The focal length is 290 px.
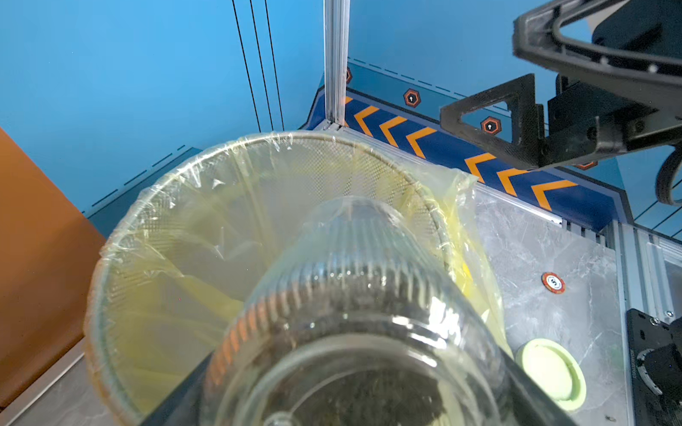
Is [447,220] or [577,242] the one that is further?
[577,242]

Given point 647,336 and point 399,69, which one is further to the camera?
point 399,69

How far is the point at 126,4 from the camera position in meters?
0.34

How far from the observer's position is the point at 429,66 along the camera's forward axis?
0.63 meters

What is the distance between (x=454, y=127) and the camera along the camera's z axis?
205 millimetres

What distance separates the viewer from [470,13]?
1.716 feet

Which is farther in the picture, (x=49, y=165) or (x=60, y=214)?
(x=60, y=214)

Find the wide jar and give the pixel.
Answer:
(356,325)

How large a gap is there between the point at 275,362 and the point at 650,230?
87.4 centimetres

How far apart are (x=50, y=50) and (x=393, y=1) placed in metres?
0.56

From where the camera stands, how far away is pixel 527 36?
0.11m

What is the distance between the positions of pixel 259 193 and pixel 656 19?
0.32 metres

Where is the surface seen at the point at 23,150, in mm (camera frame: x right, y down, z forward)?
(-336, -63, 324)

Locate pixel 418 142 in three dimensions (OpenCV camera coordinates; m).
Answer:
(0.213, -0.183, 0.772)

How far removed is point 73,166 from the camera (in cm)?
36.9

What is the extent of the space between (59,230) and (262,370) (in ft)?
1.52

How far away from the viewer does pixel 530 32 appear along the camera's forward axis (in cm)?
10.7

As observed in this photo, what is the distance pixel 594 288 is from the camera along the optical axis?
0.52 metres
